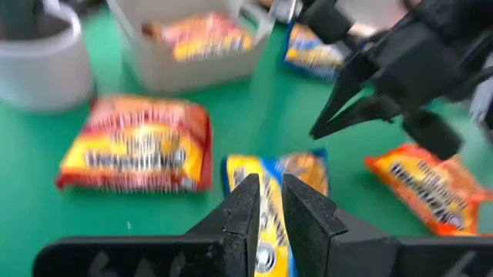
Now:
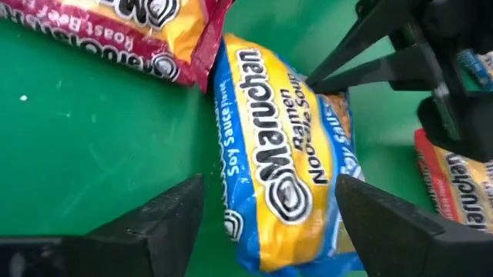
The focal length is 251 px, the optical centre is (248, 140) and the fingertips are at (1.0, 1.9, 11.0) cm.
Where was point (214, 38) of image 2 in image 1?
[209, 161]
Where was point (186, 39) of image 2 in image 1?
[195, 167]
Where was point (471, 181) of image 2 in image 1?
[416, 180]
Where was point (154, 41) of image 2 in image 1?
[180, 175]
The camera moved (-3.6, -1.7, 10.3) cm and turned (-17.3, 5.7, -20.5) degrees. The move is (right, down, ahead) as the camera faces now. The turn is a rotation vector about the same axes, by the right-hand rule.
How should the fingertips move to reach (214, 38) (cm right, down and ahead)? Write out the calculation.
Same point in image 1: (209, 161)
Lens distortion: small
Corrected for the turn = (209, 161) rotated by (17.3, -5.7, 20.5) degrees = (191, 65)
Parallax in y = 65 - 38 = 27 px
Pixels from centre = 65 - 140 = -75 px
Depth = (focal length * move down - pixels from centre * move ahead) / parallax = (251 * (-1.7) - (-75) * 10.3) / 27 = (-426.7 - (-772.5)) / 27 = 345.8 / 27 = 12.8 cm
Right of the camera = (x - centre x) * depth / focal length = (214 - 248) * 12.8 / 251 = -1.7 cm
Down from the camera = (y - centre y) * depth / focal length = (38 - 140) * 12.8 / 251 = -5.2 cm
Offset = (right, down, depth) - fingertips = (-1.7, -5.2, 12.8) - (1.0, 1.9, 11.0) = (-2.7, -7.1, 1.8) cm
Between the fingers? no
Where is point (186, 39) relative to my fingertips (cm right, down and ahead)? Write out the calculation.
Same point in image 1: (195, 167)
Lens distortion: small, but the shift is too small to rely on once the turn is undone
Depth ~ 12.3 cm
Right of the camera = (x - centre x) * depth / focal length = (186 - 248) * 12.3 / 251 = -3.0 cm
Down from the camera = (y - centre y) * depth / focal length = (39 - 140) * 12.3 / 251 = -4.9 cm
Offset = (right, down, depth) - fingertips = (-3.0, -4.9, 12.3) - (1.0, 1.9, 11.0) = (-4.0, -6.8, 1.3) cm
Between the fingers? no
